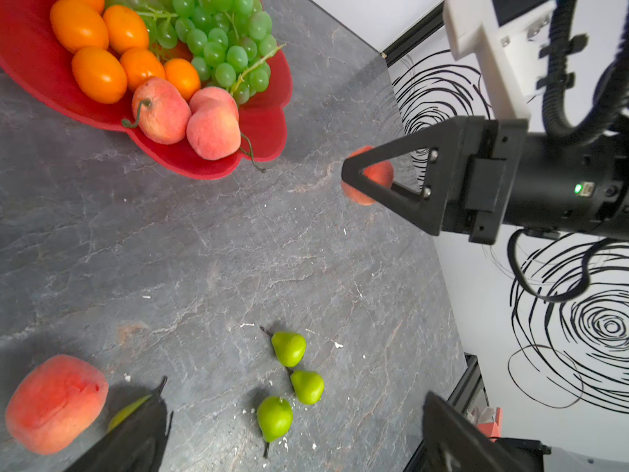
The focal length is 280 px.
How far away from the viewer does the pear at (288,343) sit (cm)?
26.4 centimeters
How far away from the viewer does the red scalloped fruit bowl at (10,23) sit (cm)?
15.9 centimeters
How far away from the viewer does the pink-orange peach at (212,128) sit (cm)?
20.5 centimeters
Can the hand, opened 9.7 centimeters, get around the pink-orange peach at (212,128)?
Yes
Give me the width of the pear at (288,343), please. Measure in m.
0.030 meters
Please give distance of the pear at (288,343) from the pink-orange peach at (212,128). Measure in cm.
18.7 centimeters
